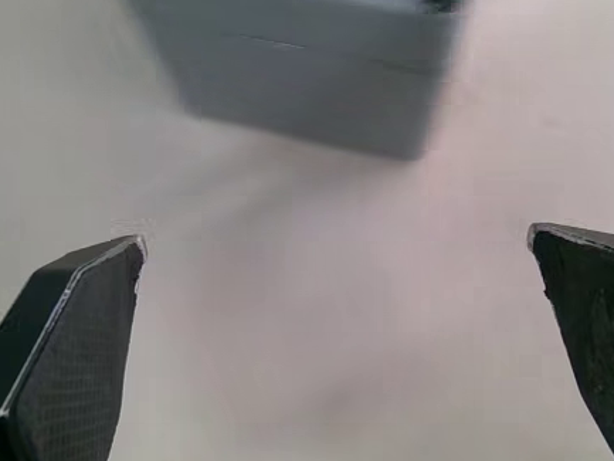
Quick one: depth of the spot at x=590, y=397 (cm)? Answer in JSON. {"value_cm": 8.5}
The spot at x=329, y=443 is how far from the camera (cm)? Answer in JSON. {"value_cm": 12.6}
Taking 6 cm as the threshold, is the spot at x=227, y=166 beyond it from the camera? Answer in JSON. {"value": true}
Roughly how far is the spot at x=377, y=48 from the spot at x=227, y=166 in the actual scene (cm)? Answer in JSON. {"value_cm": 6.0}
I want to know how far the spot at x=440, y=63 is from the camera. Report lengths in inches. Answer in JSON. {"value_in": 4.5}
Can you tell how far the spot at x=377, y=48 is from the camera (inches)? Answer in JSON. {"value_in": 4.5}
